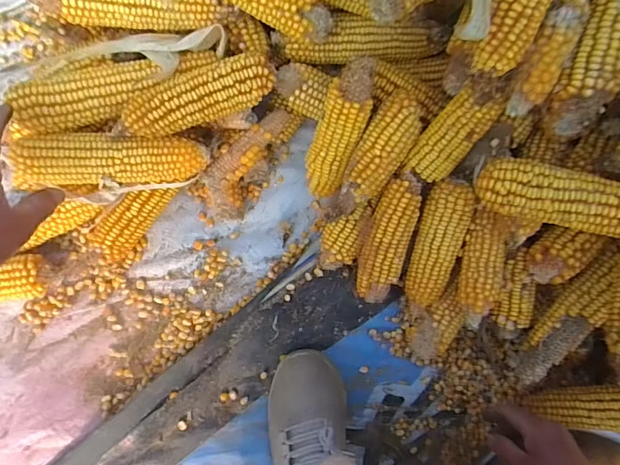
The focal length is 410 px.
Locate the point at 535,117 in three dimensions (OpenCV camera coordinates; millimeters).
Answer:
(237, -119, 409)

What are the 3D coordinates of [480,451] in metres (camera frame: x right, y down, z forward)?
(0.226, 0.291, 0.505)

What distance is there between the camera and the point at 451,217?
1.403 ft

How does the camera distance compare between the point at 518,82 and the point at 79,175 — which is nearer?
the point at 518,82

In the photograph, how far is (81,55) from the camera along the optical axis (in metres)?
0.45

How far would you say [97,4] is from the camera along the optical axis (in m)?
0.42

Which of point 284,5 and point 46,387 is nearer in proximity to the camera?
point 284,5

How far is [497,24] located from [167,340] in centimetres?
48.2

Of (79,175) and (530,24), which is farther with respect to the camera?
(79,175)

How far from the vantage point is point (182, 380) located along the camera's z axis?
0.51 meters

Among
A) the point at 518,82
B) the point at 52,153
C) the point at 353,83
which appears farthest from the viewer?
the point at 52,153

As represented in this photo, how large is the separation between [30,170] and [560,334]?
1.900ft

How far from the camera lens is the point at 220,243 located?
521mm

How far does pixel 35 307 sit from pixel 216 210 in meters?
0.25

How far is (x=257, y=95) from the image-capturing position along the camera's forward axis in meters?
0.43

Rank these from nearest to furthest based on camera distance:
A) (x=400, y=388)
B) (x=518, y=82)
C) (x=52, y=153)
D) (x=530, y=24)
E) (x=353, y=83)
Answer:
(x=530, y=24) → (x=518, y=82) → (x=353, y=83) → (x=52, y=153) → (x=400, y=388)

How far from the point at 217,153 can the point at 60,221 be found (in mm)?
194

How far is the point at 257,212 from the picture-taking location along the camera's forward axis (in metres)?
0.53

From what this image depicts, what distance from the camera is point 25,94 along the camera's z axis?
1.373 ft

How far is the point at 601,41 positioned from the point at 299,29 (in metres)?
0.27

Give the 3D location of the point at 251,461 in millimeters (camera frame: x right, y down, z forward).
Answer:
(-72, 291, 511)

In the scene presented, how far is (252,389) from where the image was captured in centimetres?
52.2

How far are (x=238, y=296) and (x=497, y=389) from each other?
1.167 ft
